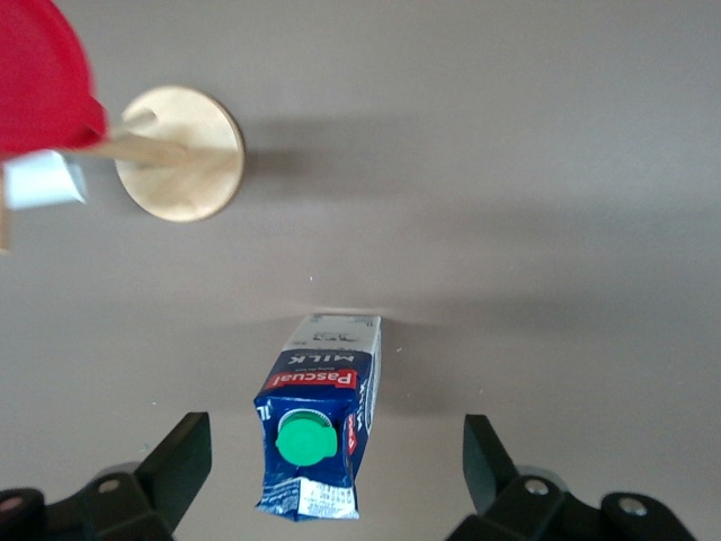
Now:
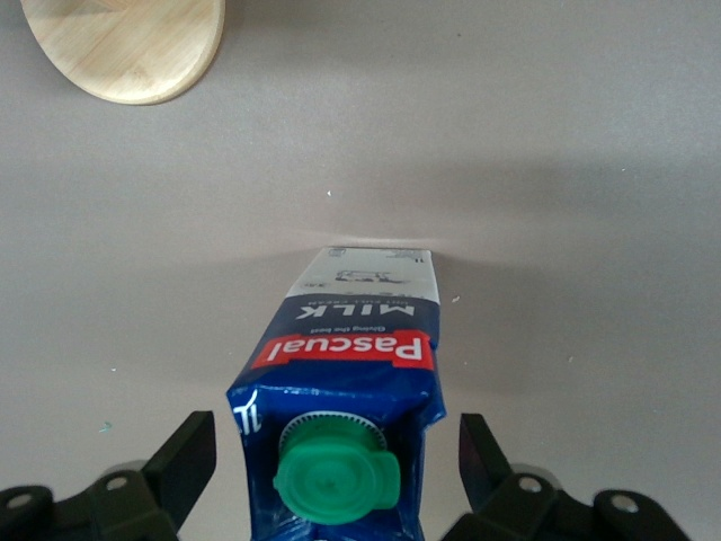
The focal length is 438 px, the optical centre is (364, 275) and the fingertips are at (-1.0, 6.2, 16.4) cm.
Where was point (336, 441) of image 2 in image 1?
[306, 422]
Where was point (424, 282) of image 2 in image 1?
[367, 340]
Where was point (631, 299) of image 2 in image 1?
[519, 348]
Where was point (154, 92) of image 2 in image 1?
[196, 215]
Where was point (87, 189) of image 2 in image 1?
[147, 276]
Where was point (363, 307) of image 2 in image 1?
[325, 356]
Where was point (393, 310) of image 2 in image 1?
[341, 358]
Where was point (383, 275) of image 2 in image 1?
[343, 335]
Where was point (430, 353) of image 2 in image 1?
[355, 380]
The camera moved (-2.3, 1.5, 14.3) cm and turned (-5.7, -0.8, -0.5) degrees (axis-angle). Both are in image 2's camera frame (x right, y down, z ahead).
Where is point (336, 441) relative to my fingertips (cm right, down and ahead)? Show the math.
Match in image 1: (306, 422)
Lens distortion: small
Corrected for the turn = (306, 422) rotated by (5.7, 0.8, 0.5) degrees = (313, 374)
Parallax in y = 374 − 441 = -67 px
Pixels from centre = 374 − 275 = 99 px
Depth = (focal length × move down − pixels from centre × move ahead) / parallax = (438 × 1.5 − 99 × 14.3) / (-67) = (657 − 1415.7) / (-67) = -758.7 / (-67) = 11.3 cm
Right of the camera = (x − centre x) × depth / focal length = (336 − 364) × 11.3 / 438 = -0.7 cm
Down from the camera = (y − centre y) × depth / focal length = (441 − 275) × 11.3 / 438 = 4.3 cm
From the fingertips = (right, down, depth) − fingertips = (-0.7, 4.3, 11.3) − (-1.0, 6.2, 16.4) = (0.3, -1.9, -5.1) cm
Would closing now pinch that exact spot? no
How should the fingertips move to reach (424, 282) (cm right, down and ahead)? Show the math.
Match in image 1: (367, 340)
Lens distortion: small
Corrected for the turn = (367, 340) rotated by (5.7, 0.8, 0.5) degrees = (373, 296)
Parallax in x = 373 − 424 = -51 px
Pixels from centre = 373 − 364 = 9 px
Depth = (focal length × move right − pixels from centre × move ahead) / parallax = (438 × (-2.3) − 9 × 14.3) / (-51) = (-1007.4 − 128.7) / (-51) = -1136.1 / (-51) = 22.3 cm
Right of the camera = (x − centre x) × depth / focal length = (424 − 364) × 22.3 / 438 = 3.1 cm
Down from the camera = (y − centre y) × depth / focal length = (282 − 275) × 22.3 / 438 = 0.4 cm
From the fingertips = (right, down, depth) − fingertips = (3.1, 0.4, 22.3) − (-1.0, 6.2, 16.4) = (4.1, -5.8, 5.9) cm
Would closing now pinch that exact spot? no
